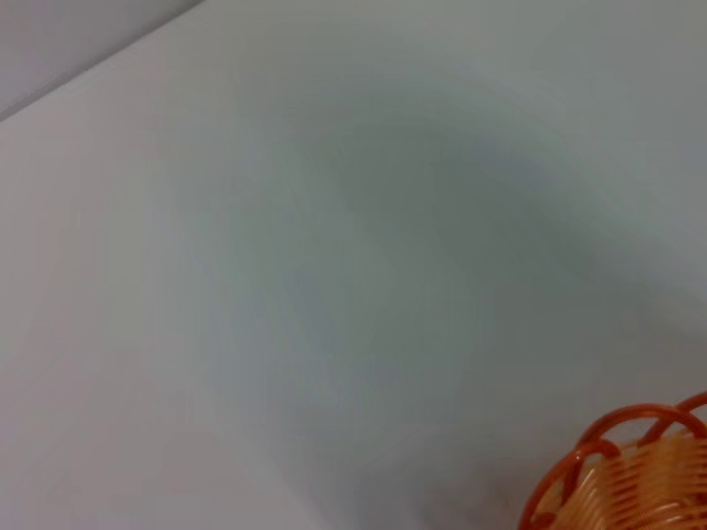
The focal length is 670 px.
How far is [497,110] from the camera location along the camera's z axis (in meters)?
0.290

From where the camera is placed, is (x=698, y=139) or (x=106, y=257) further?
(x=698, y=139)

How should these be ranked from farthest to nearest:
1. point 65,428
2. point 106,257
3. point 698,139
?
point 698,139 → point 106,257 → point 65,428

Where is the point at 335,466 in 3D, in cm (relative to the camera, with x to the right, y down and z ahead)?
(-0.3, 6.4, 21.8)

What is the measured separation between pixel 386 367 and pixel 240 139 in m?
0.114

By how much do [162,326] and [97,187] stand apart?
67mm

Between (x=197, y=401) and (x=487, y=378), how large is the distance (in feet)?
0.326

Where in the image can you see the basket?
[630, 478]

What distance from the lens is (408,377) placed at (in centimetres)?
23.3

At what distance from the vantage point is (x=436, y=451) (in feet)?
0.727

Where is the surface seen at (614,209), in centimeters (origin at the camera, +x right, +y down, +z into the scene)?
(10.6, -2.3, 26.8)

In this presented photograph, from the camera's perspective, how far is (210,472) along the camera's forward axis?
0.216 metres

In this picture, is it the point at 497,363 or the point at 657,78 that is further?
the point at 657,78

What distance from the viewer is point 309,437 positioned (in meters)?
0.222

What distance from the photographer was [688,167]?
0.279m

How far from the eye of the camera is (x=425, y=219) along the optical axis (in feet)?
0.864

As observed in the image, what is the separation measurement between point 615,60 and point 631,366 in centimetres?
14.7

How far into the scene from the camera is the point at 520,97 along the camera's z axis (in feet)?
0.963
